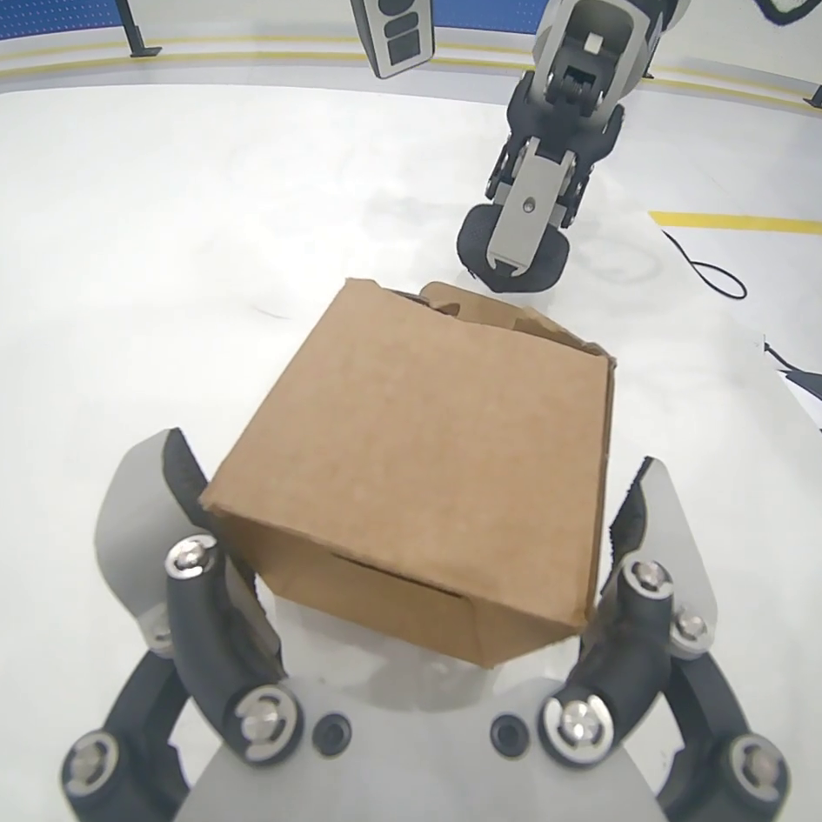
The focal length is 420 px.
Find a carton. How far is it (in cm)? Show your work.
Location: (434, 447)
Opposite edges: (260, 405), (602, 521)
Span in pixels = sqrt((602 - 260)**2 + (521 - 405)**2) = 361 px
Physical span ~ 8.0 cm
Distance = focal length * physical span / span in pixels = 420 * 8.0 / 361 = 9.3 cm
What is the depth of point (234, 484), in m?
0.084
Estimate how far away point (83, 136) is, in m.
0.312
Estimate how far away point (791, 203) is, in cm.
173.6
